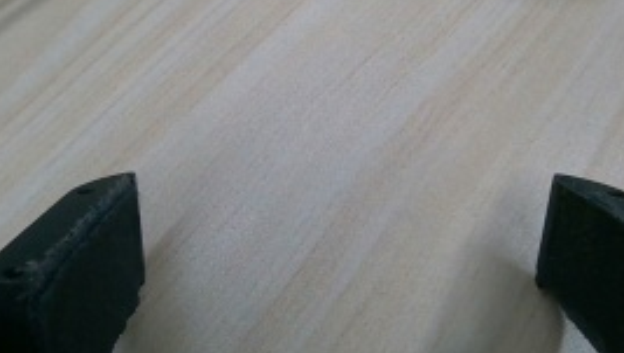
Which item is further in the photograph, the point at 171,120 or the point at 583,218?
the point at 171,120

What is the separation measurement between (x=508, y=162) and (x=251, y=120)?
0.201 feet

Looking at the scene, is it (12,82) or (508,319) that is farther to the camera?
(12,82)

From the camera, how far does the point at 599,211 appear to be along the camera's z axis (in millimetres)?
78

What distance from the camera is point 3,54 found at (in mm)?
129

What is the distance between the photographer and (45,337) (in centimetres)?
5.9

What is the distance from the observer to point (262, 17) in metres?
0.137

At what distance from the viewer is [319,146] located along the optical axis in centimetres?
11.9

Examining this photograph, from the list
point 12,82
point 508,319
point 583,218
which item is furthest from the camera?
point 12,82

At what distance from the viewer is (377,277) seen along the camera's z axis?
0.106 meters

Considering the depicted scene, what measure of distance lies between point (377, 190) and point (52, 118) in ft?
0.261

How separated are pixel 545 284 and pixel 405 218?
0.099 feet

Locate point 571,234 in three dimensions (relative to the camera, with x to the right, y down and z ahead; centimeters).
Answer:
(4.3, 1.0, 8.5)

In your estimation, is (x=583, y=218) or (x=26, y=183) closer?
(x=583, y=218)

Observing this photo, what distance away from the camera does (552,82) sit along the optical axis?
0.427 ft

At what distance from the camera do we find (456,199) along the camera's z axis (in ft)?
0.375

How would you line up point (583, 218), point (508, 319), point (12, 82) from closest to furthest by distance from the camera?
point (583, 218), point (508, 319), point (12, 82)

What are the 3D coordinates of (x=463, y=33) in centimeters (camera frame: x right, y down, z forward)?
(4.1, -3.8, 13.7)

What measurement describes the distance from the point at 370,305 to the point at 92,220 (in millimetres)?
57

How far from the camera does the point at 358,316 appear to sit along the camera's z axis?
0.335 feet

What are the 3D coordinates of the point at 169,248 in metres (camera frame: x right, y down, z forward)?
(-0.030, 0.015, 0.107)

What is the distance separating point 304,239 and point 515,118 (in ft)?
0.198

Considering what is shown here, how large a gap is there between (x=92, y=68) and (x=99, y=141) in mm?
22
